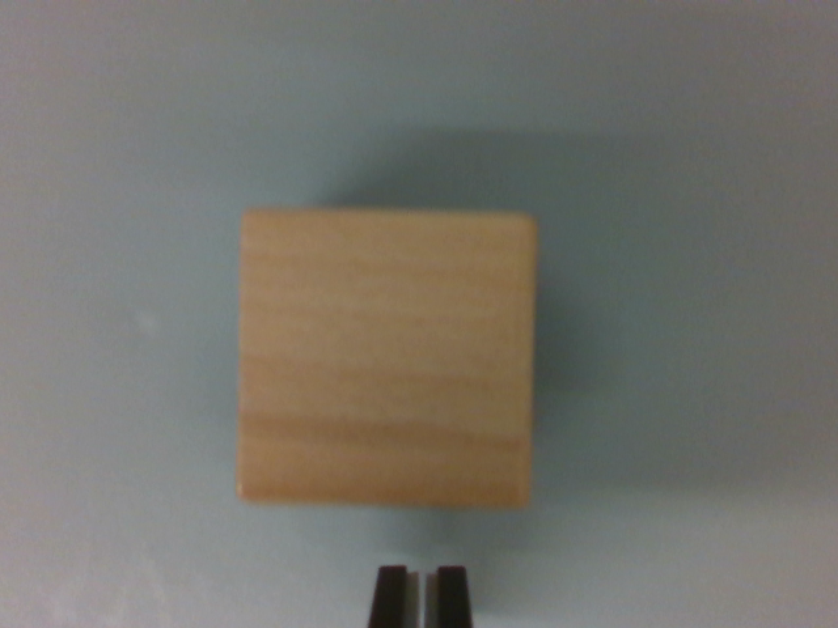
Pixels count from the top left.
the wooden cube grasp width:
4.3 centimetres
